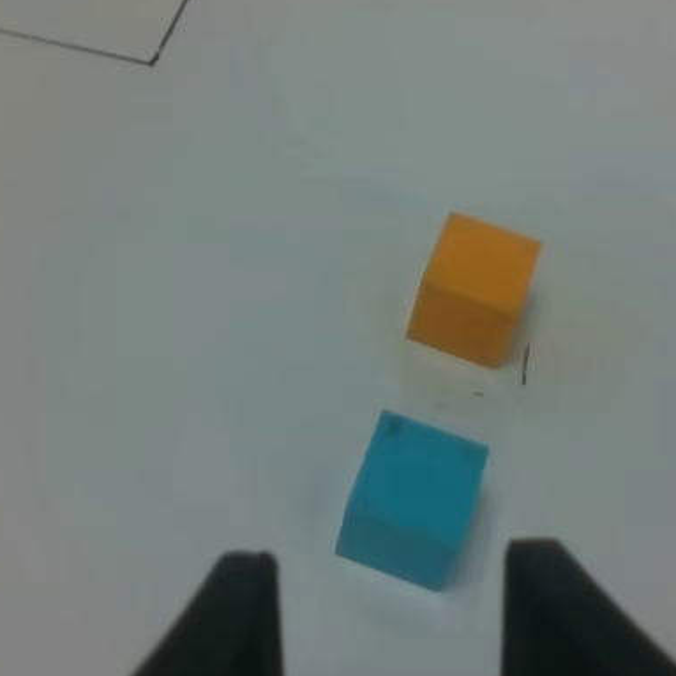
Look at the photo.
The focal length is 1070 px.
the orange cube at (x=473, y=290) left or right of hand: Right.
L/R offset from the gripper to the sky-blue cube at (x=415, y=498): 2.7 cm to the right.
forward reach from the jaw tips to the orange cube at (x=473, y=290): 29.0 cm.
